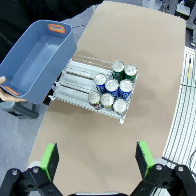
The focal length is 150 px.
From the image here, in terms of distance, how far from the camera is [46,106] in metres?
1.689

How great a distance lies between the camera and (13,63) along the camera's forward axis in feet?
1.607

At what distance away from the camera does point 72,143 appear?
0.653 metres

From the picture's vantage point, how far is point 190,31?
1704mm

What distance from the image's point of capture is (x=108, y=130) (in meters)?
0.646

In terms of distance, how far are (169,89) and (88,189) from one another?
1.987 ft

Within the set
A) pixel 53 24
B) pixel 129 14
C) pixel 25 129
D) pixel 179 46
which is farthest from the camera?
pixel 25 129

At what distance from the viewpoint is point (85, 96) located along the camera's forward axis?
700 mm

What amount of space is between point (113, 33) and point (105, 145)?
599mm

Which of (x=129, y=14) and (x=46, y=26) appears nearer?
(x=46, y=26)

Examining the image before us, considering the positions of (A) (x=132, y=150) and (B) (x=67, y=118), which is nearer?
(A) (x=132, y=150)

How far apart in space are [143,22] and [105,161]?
0.792 m

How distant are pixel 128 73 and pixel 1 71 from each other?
18.82 inches

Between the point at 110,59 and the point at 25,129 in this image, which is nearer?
the point at 110,59

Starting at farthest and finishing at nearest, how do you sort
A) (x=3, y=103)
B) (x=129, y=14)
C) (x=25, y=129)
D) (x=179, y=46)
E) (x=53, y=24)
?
(x=25, y=129), (x=3, y=103), (x=129, y=14), (x=179, y=46), (x=53, y=24)

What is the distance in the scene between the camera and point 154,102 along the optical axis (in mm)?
648

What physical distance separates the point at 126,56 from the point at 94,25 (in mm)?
297

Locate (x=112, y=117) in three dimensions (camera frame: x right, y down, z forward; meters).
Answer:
(0.064, 0.089, 0.659)

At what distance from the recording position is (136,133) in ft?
2.048

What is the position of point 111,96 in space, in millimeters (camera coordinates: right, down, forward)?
(50, -4, 556)

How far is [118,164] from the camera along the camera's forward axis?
599 millimetres

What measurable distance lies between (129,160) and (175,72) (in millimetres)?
484

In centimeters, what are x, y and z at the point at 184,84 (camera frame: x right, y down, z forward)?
(52.1, -8.0, 77.6)
